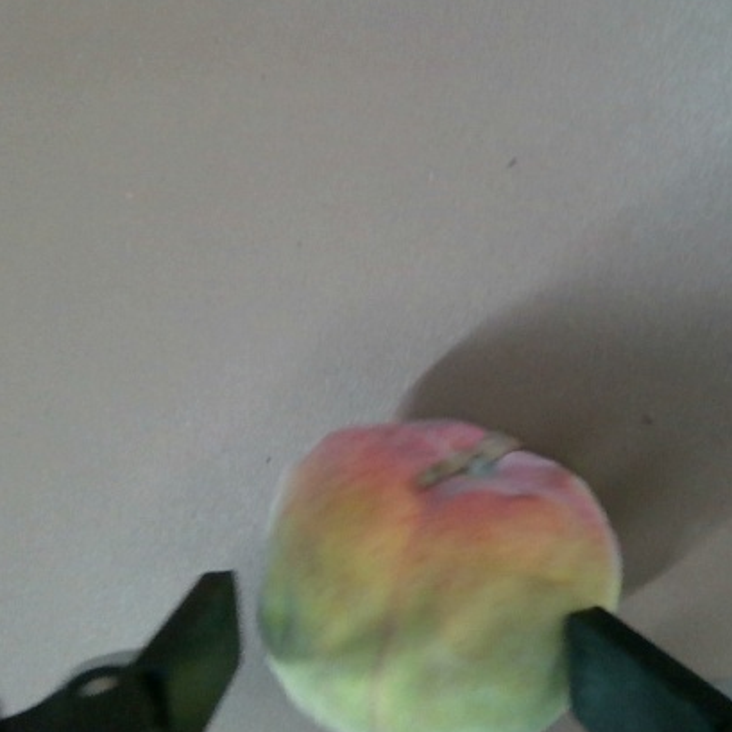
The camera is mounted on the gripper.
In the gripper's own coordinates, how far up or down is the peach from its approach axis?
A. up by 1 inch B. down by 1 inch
A
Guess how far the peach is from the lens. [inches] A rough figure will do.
5 inches
